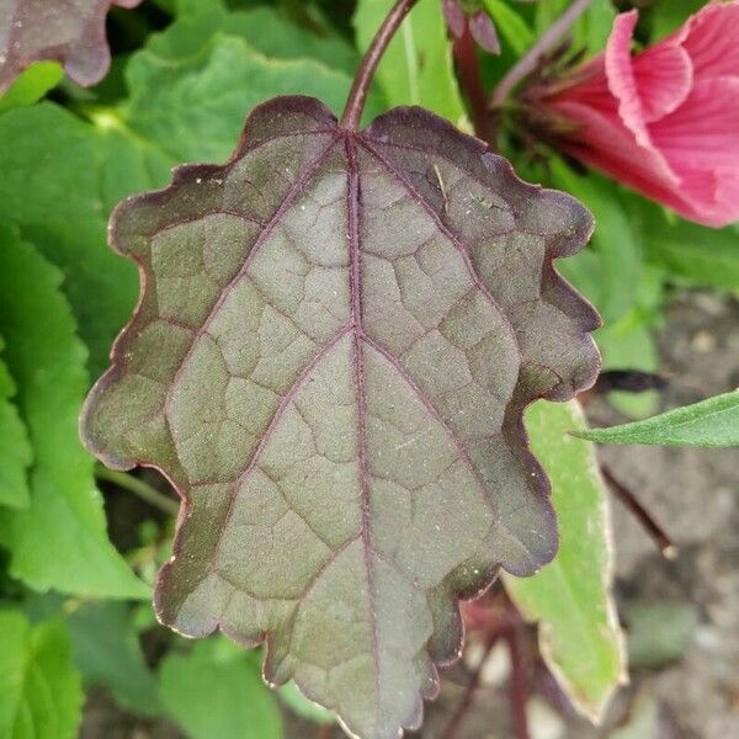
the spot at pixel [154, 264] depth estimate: 18 centimetres
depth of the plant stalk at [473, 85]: 22 centimetres
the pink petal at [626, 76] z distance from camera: 20 centimetres
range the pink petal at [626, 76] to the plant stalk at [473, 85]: 3 centimetres
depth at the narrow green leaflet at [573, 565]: 23 centimetres
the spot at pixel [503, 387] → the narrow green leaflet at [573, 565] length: 6 centimetres
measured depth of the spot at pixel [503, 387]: 19 centimetres
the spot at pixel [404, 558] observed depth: 19 centimetres
